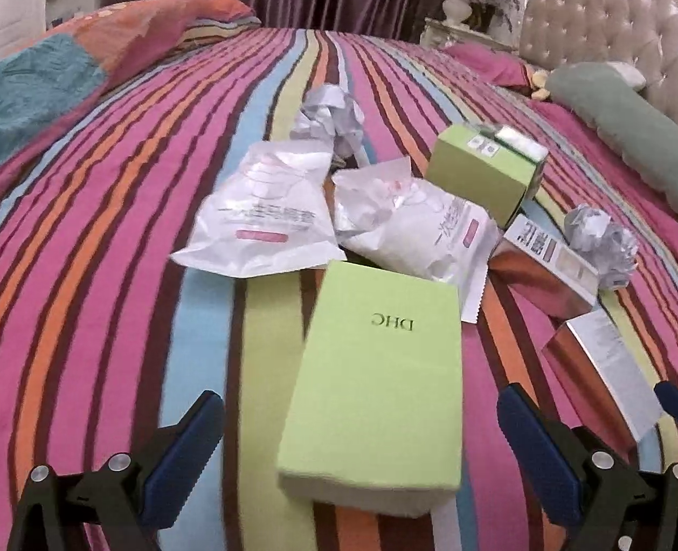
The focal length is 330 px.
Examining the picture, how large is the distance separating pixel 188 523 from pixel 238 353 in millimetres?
84

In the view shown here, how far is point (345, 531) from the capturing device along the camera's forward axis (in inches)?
4.06

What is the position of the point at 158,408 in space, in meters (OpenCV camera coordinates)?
(-0.083, 0.058, 0.126)

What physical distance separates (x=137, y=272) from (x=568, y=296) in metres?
0.269

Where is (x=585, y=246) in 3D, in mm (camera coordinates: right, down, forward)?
(181, -26, 197)

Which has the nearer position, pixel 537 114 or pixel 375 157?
pixel 375 157

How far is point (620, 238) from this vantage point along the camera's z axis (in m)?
0.193

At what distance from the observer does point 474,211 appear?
0.662 feet

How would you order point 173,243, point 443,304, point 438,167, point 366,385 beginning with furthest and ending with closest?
point 438,167 → point 173,243 → point 443,304 → point 366,385

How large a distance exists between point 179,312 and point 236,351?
0.134 ft

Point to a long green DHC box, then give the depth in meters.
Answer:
[376,394], 0.095 meters

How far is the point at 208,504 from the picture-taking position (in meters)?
0.103

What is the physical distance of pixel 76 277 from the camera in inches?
6.58

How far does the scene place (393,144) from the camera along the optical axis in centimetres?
32.3

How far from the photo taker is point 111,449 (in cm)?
10.9

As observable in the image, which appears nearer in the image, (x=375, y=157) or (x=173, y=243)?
(x=173, y=243)

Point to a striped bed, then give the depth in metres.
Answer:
(90, 254), 0.181 metres

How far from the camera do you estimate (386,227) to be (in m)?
0.183

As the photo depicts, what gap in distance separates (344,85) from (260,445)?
0.489m
